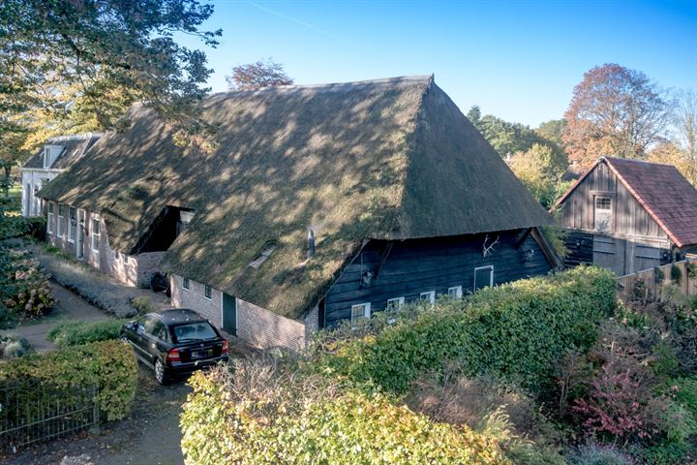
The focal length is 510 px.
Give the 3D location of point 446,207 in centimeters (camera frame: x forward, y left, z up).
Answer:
(1584, -302, 76)

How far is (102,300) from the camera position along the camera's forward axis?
1964 cm

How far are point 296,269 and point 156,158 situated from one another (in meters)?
14.7

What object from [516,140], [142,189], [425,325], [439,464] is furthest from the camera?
[516,140]

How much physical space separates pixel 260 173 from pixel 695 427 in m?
14.8

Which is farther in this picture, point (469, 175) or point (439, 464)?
point (469, 175)

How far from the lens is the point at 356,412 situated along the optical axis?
248 inches

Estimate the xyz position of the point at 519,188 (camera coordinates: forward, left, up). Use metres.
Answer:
(19.72, -6.55, 1.69)

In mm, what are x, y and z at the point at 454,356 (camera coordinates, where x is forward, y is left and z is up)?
(10414, -2146, -2499)

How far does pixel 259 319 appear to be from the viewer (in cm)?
1530

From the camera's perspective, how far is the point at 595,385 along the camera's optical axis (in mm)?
10727

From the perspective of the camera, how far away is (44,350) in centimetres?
1455

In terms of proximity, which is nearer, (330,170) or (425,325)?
(425,325)

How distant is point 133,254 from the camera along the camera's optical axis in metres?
21.4

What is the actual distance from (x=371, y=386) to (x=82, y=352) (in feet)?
20.0

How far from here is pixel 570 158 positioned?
51.2 m

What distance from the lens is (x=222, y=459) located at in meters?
6.67

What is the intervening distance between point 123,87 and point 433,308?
40.6 ft

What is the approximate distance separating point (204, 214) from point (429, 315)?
11.2 metres

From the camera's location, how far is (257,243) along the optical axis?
15766mm

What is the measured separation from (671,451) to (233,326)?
39.1 feet

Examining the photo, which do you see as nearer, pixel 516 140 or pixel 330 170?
pixel 330 170

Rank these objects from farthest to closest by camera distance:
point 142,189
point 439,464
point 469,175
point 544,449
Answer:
point 142,189 > point 469,175 > point 544,449 > point 439,464
